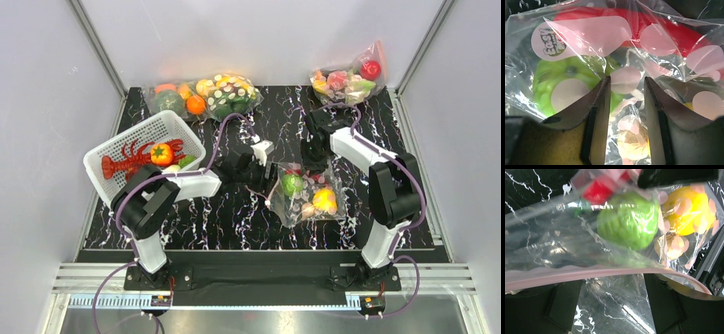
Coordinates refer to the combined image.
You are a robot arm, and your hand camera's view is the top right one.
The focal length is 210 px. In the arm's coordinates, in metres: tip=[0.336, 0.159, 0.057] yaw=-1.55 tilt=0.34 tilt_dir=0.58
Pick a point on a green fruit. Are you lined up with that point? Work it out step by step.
Green fruit: pixel (548, 81)
Going straight down, the gripper lands at: (629, 72)
Offset right in the image ≈ -0.057 m
Offset up in the image ≈ -0.002 m
Image right, in the arm's axes = (cos(yaw), sin(yaw)) = (cos(-1.55), sin(-1.55)) = (0.021, -1.000)
Image up, in the arm's axes = (-sin(yaw), cos(yaw)) = (1.000, 0.021)
Move = offset right · image right + offset up · image up = -0.057 · (0.021, -1.000) + (-0.002) · (1.000, 0.021) = (-0.003, 0.057) m
Goal = tip + move = (0.336, 0.159) + (-0.003, 0.057) = (0.333, 0.216) m
Length of the move = √((-0.003)² + 0.057²) = 0.057 m
Lined up (within 0.02 m)? 0.057 ≥ 0.02, so no
